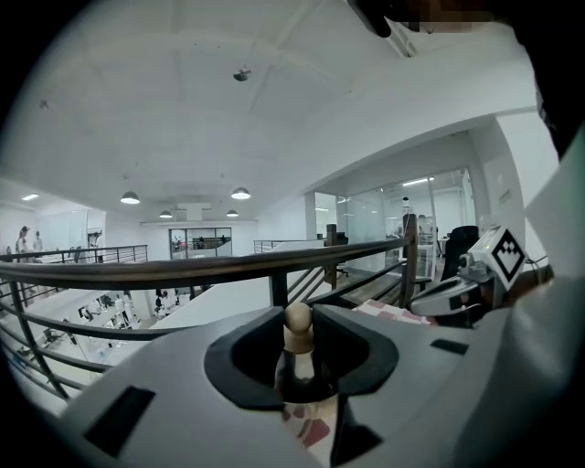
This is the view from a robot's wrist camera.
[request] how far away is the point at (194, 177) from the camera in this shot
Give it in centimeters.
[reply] 389.6 cm.
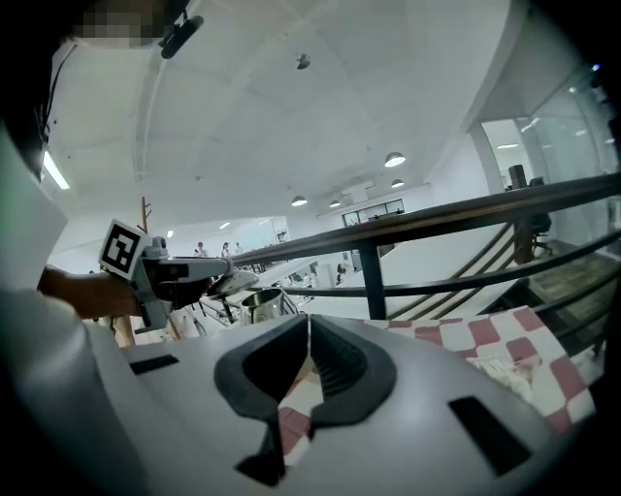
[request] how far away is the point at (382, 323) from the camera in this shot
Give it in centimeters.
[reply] 36.6 cm.
